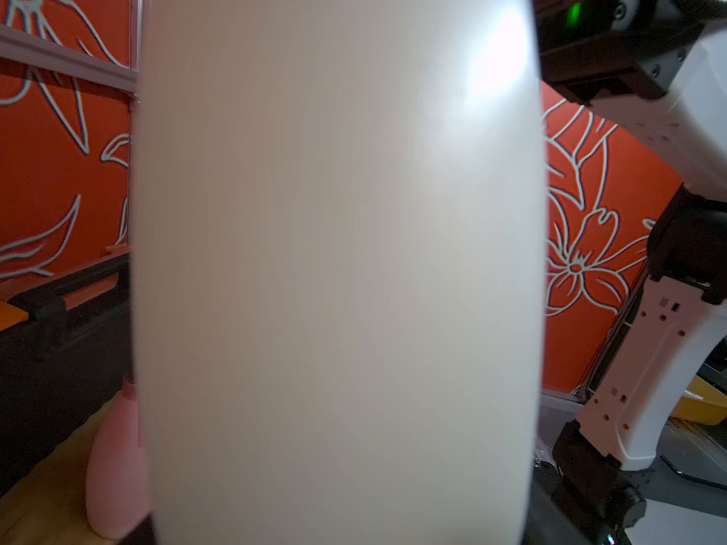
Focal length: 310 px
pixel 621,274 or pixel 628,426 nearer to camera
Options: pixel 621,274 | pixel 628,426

pixel 628,426

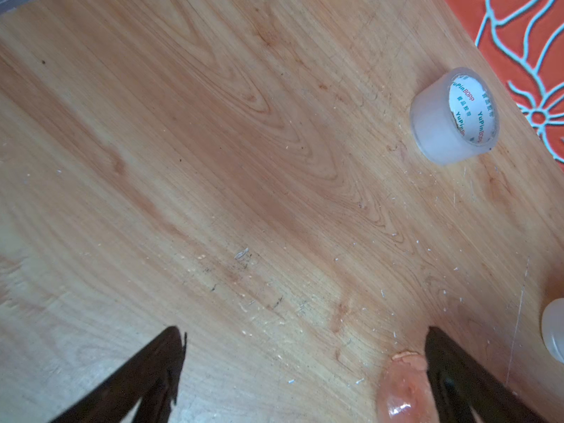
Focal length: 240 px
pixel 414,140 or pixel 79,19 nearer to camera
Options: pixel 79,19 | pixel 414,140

pixel 79,19

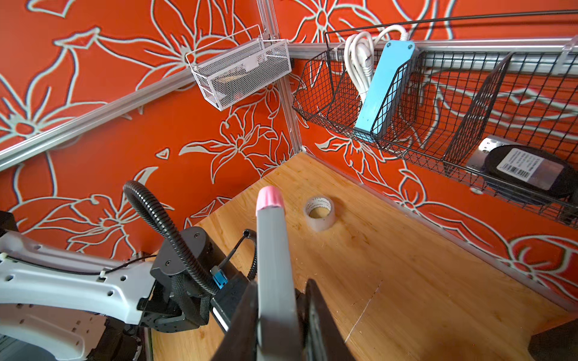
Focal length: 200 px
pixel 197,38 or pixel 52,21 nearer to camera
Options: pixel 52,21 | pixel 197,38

pixel 52,21

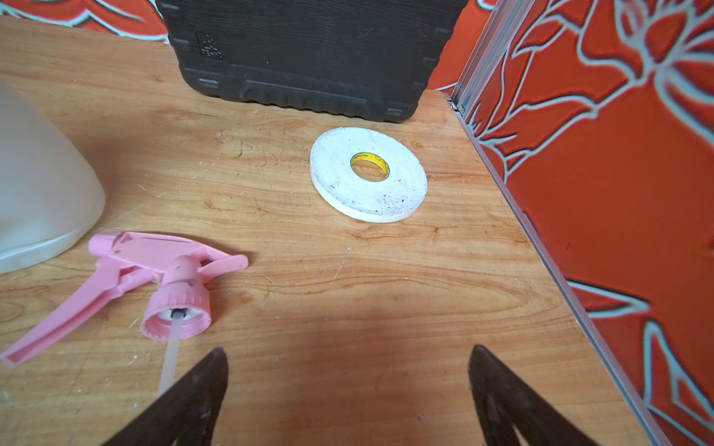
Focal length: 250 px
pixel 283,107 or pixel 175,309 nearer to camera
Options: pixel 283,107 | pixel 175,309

pixel 175,309

